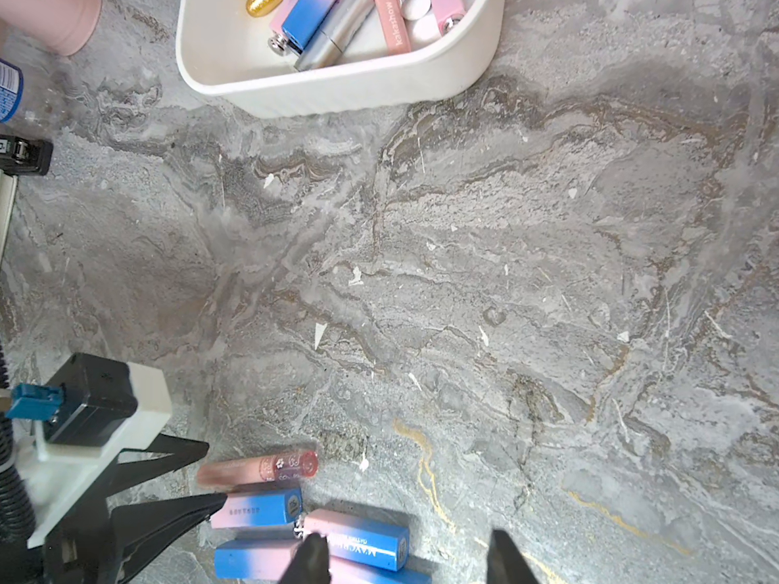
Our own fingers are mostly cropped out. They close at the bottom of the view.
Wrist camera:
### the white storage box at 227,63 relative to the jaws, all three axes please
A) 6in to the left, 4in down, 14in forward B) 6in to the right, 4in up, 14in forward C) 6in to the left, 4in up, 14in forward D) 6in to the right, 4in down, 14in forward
C

